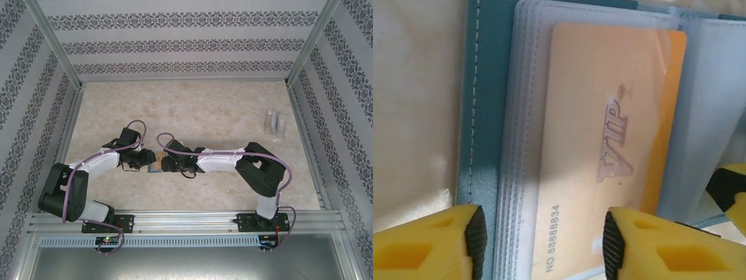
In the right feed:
The lateral and vertical move bringing the gripper in line with the card holder at (475,102) is 0.019 m to the left and 0.028 m up.
The forward offset of the card holder at (475,102) from the gripper's fingertips along the tool axis is 0.016 m.
